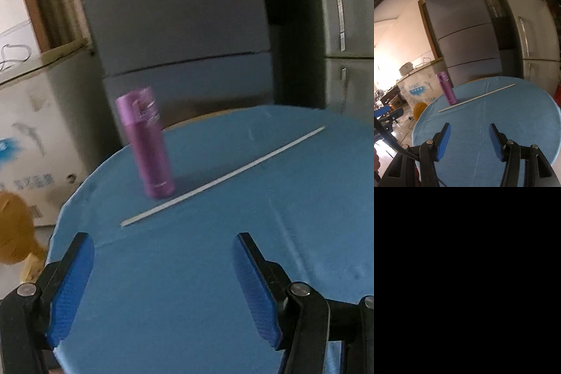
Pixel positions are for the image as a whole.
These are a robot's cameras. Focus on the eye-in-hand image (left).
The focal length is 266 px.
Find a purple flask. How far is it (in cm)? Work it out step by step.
Location: (146, 145)
Opposite edges: (131, 149), (164, 140)
Size in the image = √((164 - 131)² + (149 - 140)²) = 34 px
Physical size ≈ 6.0 cm
Depth = focal length · physical size / size in the image = 266 · 6.0 / 34 = 46.9 cm
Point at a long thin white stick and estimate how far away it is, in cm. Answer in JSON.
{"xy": [223, 178], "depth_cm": 53.4}
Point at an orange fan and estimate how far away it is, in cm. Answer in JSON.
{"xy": [6, 231], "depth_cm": 96.3}
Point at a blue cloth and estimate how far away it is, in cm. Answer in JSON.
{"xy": [313, 262], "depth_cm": 33.0}
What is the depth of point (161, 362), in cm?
26.4
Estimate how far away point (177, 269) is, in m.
0.384
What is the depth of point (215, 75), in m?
0.806
